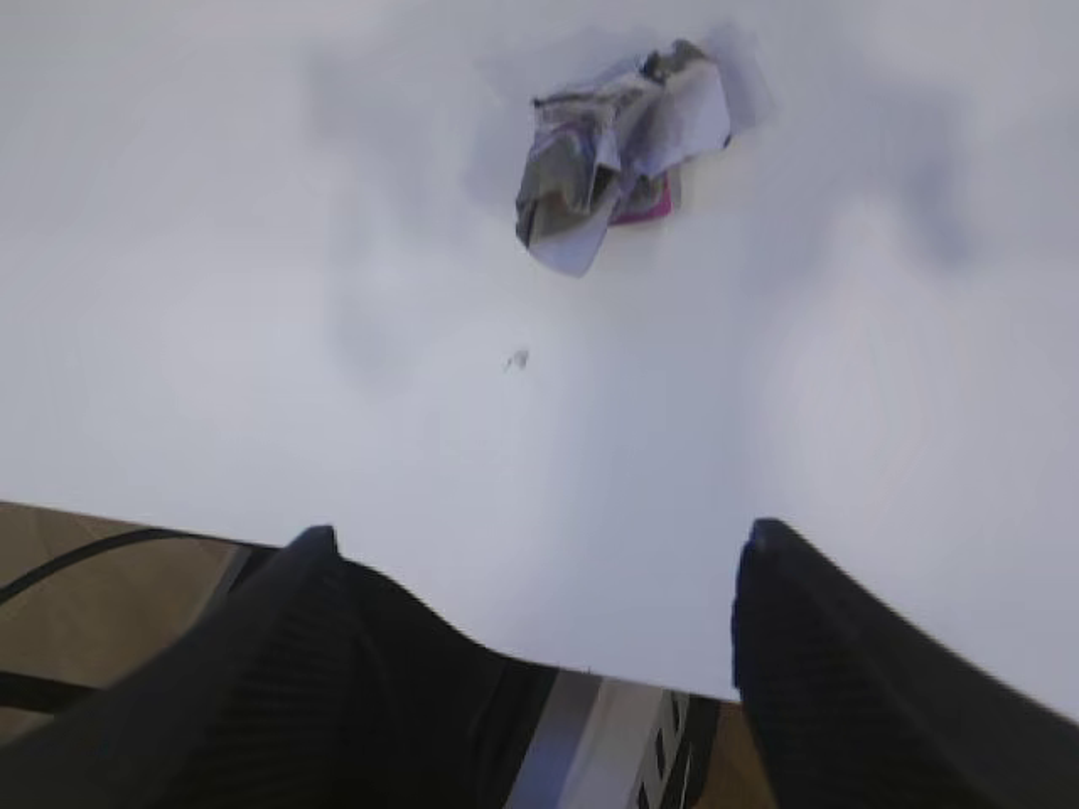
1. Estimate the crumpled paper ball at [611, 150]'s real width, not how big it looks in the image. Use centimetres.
around 3.9 centimetres
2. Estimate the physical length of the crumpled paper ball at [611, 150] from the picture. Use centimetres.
around 5.8 centimetres
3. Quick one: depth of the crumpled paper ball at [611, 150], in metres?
around 0.182 metres
